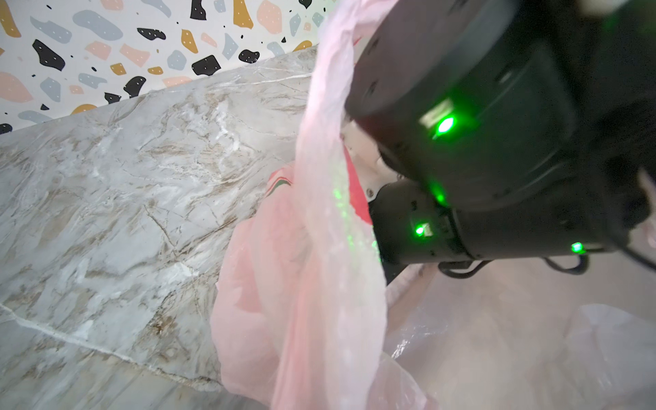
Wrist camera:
- Find the distance between the spot at pixel 124,41 and the spot at pixel 168,149. Give it in inches. Answer in JSON.
- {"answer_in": 9.4}
- Going by depth from the camera, is the spot at pixel 504,358 the nearer one relative to the spot at pixel 460,232? Answer in JSON.
- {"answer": false}
- From the camera's point of view, which is nearer: the spot at pixel 201,325 or the spot at pixel 168,149? Answer in JSON.
- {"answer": "spot at pixel 201,325"}
- Next: the spot at pixel 577,356 or the spot at pixel 124,41, which is closer to the camera? Answer in JSON.
- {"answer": "spot at pixel 577,356"}
